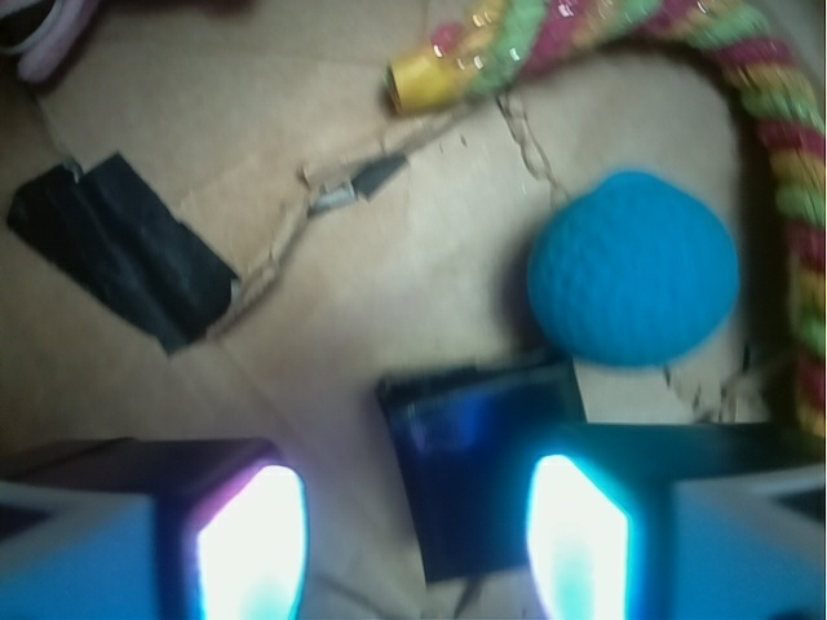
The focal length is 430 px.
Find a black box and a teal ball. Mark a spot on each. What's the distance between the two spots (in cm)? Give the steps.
Black box: pixel (478, 451), depth ≈ 8.8 cm
Teal ball: pixel (632, 269), depth ≈ 7.5 cm
Difference in the image plane ≈ 4.4 cm
Depth difference = 8.8 - 7.5 = 1.3 cm
Straight-line distance = √(difference in the image plane² + depth difference²) = √(4.4² + 1.3²) = 4.6 cm
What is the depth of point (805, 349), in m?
0.091
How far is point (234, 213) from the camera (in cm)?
9.8
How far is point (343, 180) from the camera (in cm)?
9.7
